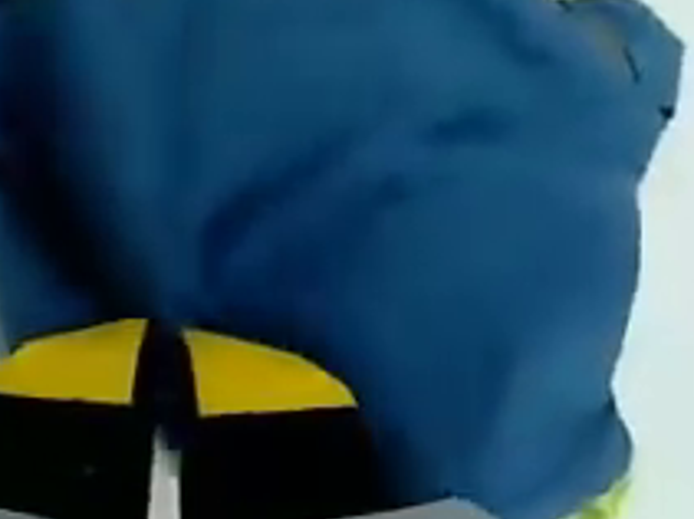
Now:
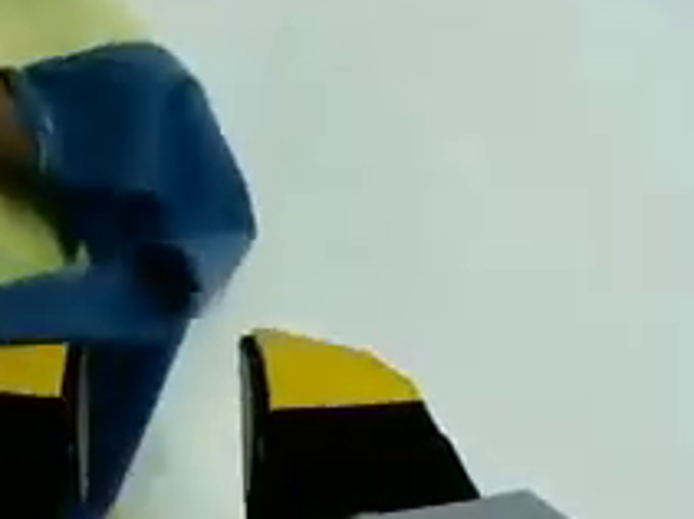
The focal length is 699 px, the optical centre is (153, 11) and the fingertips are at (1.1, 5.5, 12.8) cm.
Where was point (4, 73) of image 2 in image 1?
[561, 1]
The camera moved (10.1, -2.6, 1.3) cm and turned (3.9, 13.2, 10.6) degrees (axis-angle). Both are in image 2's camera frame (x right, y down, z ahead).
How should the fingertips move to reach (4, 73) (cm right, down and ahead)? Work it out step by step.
Match in image 1: (561, 1)
Lens distortion: too large to triangulate
Depth: about 19.7 cm
Right of the camera = (x - centre x) * depth / focal length = (4 - 153) * 19.7 / 699 = -4.2 cm
Down from the camera = (y - centre y) * depth / focal length = (73 - 11) * 19.7 / 699 = 1.7 cm
Offset = (right, down, depth) - fingertips = (-4.2, 1.7, 19.7) - (1.1, 5.5, 12.8) = (-5.3, -3.8, 6.9) cm
If I closed now, would that point be between the fingertips? no
